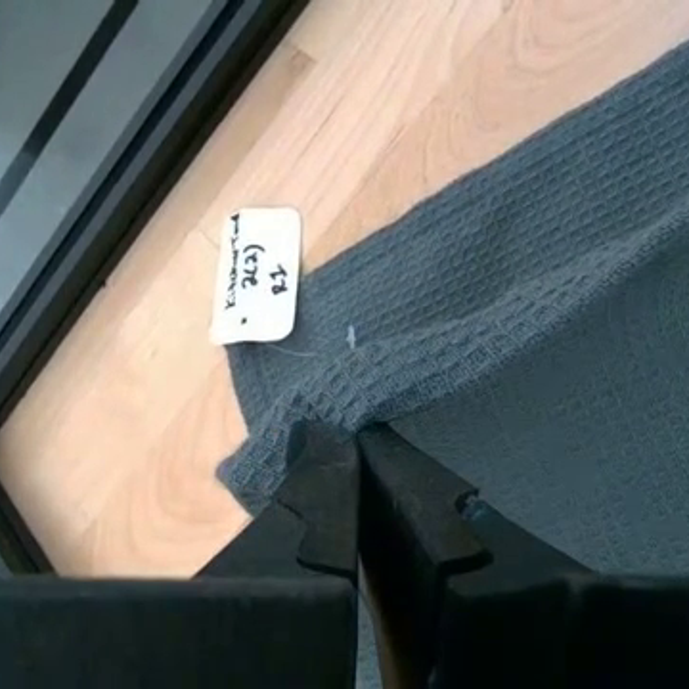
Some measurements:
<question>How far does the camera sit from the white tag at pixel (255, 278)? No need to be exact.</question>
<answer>23 cm</answer>
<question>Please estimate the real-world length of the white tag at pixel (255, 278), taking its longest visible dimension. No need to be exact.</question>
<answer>5 cm</answer>
